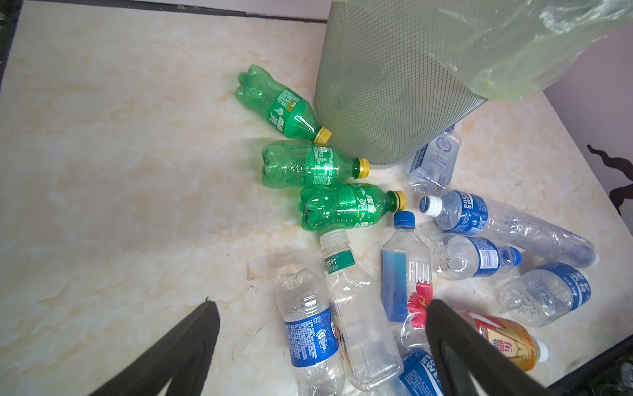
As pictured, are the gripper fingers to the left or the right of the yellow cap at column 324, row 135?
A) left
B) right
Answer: A) left
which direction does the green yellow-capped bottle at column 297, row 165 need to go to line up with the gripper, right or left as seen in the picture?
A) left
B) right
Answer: B) right
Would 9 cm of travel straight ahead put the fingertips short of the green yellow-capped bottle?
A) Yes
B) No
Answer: A) Yes
